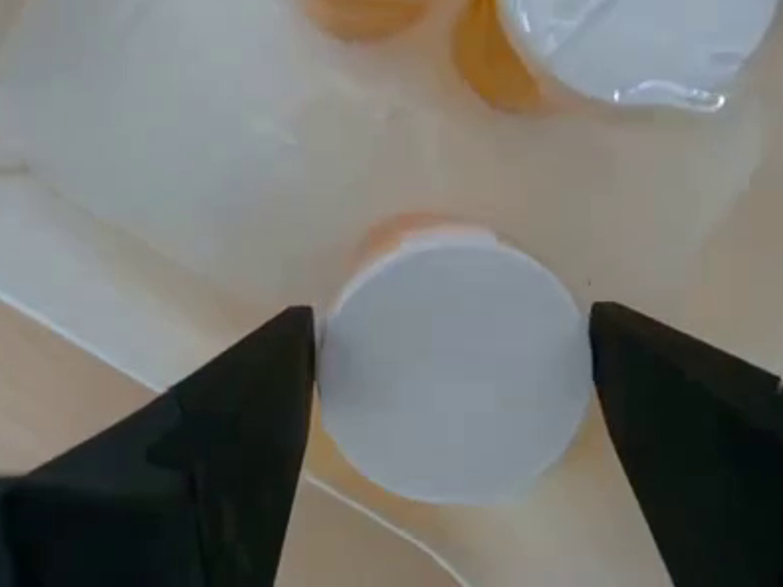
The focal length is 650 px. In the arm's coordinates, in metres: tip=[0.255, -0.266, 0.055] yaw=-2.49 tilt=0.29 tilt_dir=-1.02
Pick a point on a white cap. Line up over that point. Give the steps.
White cap: at (454, 369)
Spot straight below the gripper: (461, 341)
Error right in the picture ≈ -0.002 m
Error up in the picture ≈ -0.004 m
Picture right, in the arm's axes = (cos(yaw), sin(yaw)) = (cos(-2.49), sin(-2.49)) = (-0.795, -0.606)
Picture up, in the arm's axes = (-sin(yaw), cos(yaw)) = (0.606, -0.795)
Move = error right · picture right + error up · picture up = -0.002 · (-0.795, -0.606) + (-0.004) · (0.606, -0.795) = (-0.001, 0.004) m
Goal = tip + move = (0.255, -0.266) + (-0.001, 0.004) = (0.254, -0.262) m
Distance to move = √((-0.001)² + 0.004²) = 0.004 m
Lined up before the move (within 0.02 m)? 0.004 < 0.02, so yes
